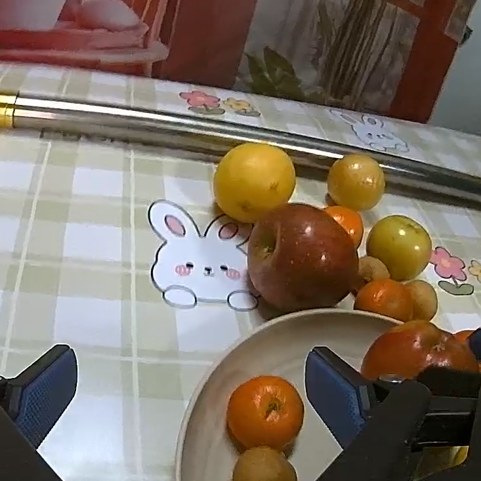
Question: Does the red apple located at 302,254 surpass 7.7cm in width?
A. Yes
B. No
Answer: B

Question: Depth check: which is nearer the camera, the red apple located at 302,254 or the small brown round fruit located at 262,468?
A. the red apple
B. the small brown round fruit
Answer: B

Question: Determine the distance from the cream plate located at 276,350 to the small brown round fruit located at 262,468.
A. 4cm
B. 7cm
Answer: B

